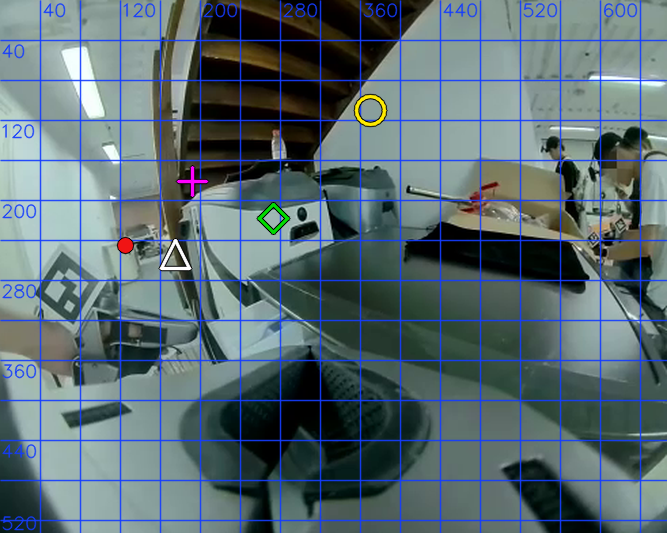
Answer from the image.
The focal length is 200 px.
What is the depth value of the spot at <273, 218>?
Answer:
roughly 2.1 ft
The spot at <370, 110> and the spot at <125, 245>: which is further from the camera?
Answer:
the spot at <125, 245>
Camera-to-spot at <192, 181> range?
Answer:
roughly 4.4 ft
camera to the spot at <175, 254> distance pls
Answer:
roughly 4.2 ft
